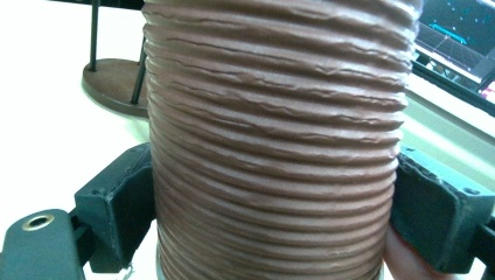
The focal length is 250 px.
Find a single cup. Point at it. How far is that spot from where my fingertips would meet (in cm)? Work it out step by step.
Where the fingertips would meet: at (266, 159), depth ≈ 11.2 cm
Single cup: at (274, 146), depth ≈ 5.3 cm
Ahead = object depth − fingertip depth = 5.3 − 11.2 = -5.9 cm
Right of the fingertips ≈ -0.3 cm
Down from the fingertips ≈ -0.7 cm
Distance = √(ahead² + right² + down²) = √((-5.9)² + (-0.3)² + (-0.7)²) = 5.9 cm
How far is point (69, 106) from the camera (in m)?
0.230
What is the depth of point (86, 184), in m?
0.066
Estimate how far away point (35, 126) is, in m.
0.197
